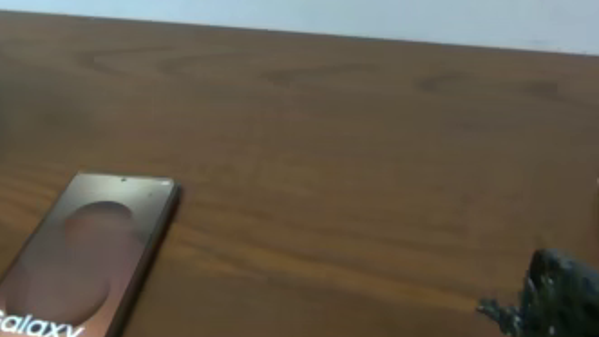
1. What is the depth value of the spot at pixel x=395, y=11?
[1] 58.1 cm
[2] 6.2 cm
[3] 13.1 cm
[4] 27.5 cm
[1] 58.1 cm
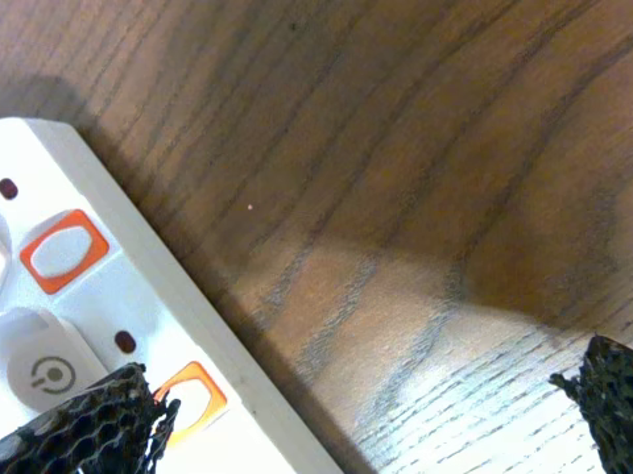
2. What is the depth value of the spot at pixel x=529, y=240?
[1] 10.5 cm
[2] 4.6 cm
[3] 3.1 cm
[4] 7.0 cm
[1] 10.5 cm
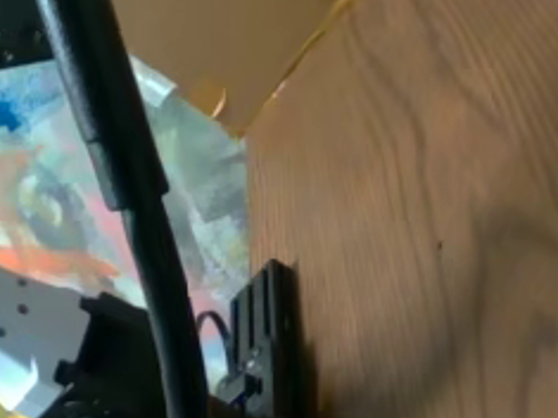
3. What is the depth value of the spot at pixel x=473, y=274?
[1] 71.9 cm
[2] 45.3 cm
[2] 45.3 cm
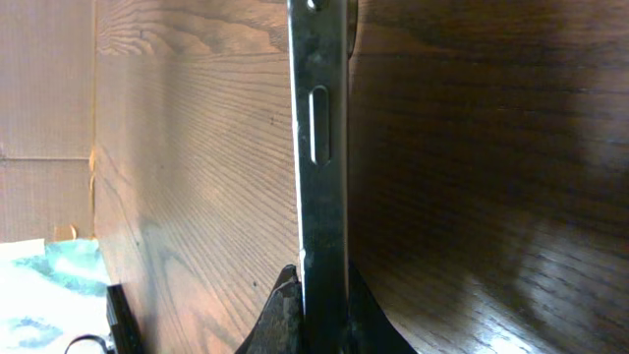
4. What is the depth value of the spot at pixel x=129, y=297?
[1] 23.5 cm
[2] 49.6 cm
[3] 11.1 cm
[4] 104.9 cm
[2] 49.6 cm
